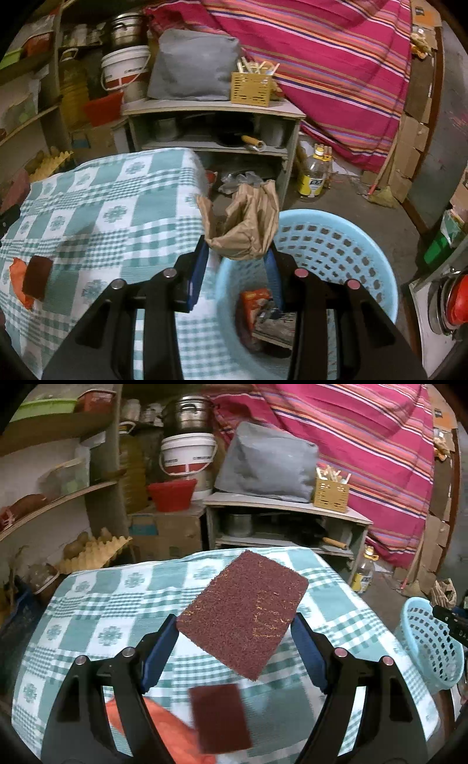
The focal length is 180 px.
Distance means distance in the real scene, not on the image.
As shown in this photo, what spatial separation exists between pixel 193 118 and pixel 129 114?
350 mm

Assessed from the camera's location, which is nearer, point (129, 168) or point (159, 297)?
point (159, 297)

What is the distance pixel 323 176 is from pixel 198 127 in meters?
0.763

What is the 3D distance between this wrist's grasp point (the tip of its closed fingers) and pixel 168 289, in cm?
7.1

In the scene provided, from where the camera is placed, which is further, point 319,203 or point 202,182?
point 319,203

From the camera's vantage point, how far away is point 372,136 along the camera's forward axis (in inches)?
37.68

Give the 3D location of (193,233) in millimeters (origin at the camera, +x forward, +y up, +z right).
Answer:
(241, -58, -56)

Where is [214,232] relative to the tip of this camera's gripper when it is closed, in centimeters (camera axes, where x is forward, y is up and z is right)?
(-2.5, 1.3, -1.3)

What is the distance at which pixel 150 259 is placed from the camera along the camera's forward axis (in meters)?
0.206

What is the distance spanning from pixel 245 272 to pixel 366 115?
121.7cm

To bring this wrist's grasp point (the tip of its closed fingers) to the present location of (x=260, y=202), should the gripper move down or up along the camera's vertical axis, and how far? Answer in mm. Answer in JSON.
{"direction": "up", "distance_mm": 30}

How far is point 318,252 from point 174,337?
0.302 metres

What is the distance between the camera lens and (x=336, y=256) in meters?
0.264

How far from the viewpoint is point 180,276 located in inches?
2.96

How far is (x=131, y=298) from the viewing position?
60 millimetres

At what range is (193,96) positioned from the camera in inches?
27.28

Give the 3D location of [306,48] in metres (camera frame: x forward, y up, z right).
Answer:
(0.680, 0.770, 0.387)

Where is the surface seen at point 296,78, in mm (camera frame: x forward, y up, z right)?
(794, 611, 334)

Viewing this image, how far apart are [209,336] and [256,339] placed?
0.156m

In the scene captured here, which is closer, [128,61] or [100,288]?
[100,288]

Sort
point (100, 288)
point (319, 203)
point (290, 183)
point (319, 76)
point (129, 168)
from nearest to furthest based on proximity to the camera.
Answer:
point (100, 288), point (129, 168), point (319, 76), point (319, 203), point (290, 183)

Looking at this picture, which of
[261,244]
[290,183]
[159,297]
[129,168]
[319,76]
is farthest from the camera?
[290,183]

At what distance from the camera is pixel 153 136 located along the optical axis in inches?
32.58

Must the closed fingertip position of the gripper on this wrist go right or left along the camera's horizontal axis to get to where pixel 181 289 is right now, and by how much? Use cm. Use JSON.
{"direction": "left", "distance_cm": 2.4}

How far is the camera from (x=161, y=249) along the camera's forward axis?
0.219 meters

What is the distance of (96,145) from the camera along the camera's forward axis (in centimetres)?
60.2

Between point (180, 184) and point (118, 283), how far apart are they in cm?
27.8
